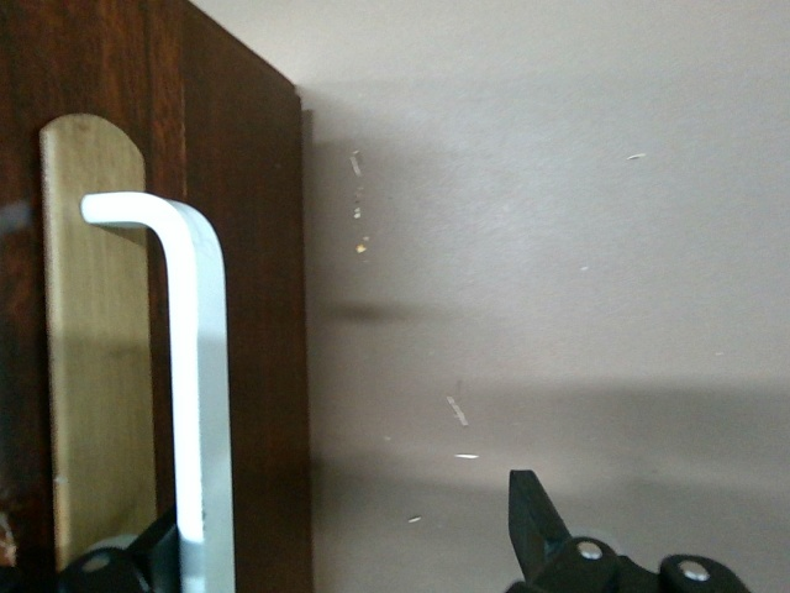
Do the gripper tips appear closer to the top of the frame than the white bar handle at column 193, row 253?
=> No.
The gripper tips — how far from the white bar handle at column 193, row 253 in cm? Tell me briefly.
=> Looks like 9.6 centimeters.
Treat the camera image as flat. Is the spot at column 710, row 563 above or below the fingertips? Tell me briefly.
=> In the camera image, the spot at column 710, row 563 is below the fingertips.
